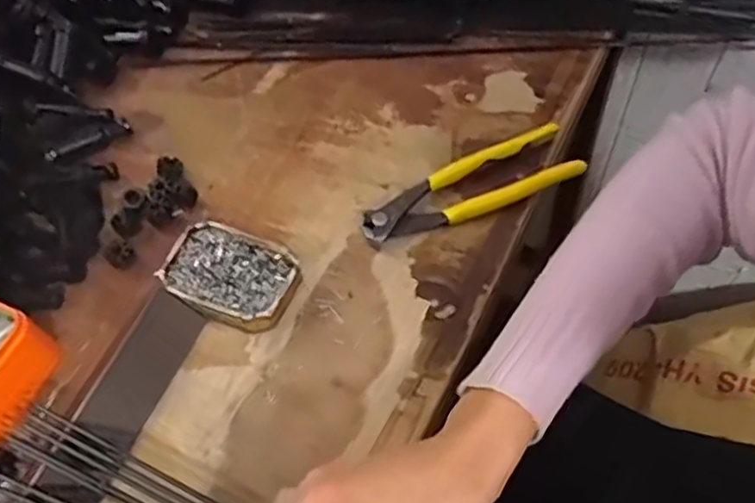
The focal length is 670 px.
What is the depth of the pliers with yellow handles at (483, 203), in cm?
48.2
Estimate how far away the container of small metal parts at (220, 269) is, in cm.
46.1
